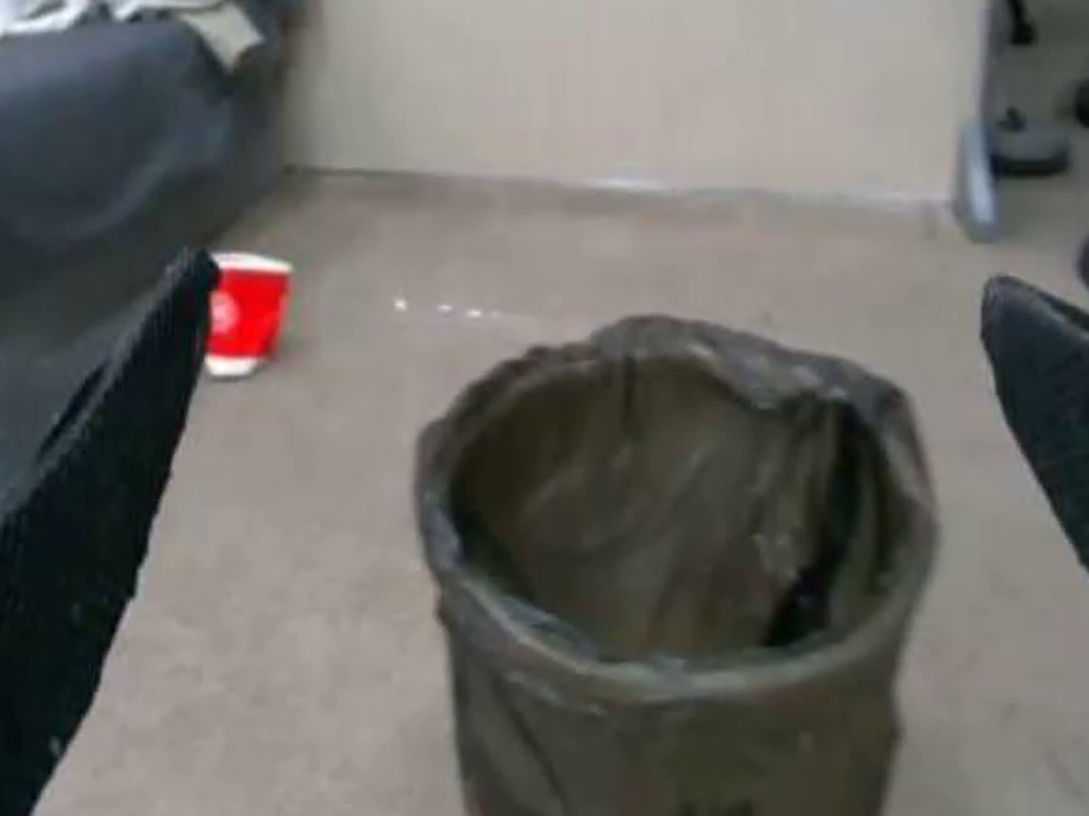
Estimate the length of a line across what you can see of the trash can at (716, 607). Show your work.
Actual size ~ 19.4 cm
Edge pixels: (438, 607), (915, 607)
Size in pixels = 915 - 438 = 477 px
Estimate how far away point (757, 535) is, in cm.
54.7
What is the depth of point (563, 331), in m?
1.187
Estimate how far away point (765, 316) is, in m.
1.188
